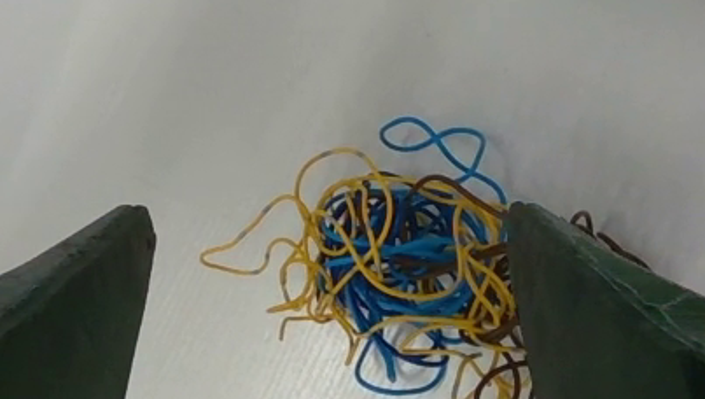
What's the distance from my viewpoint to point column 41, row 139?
35.6 centimetres

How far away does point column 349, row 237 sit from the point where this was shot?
23.6 centimetres

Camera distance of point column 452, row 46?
28.9 centimetres

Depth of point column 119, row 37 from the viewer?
34.7 centimetres

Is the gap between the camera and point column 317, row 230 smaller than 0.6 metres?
yes

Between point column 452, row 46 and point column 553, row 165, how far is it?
6.0 centimetres

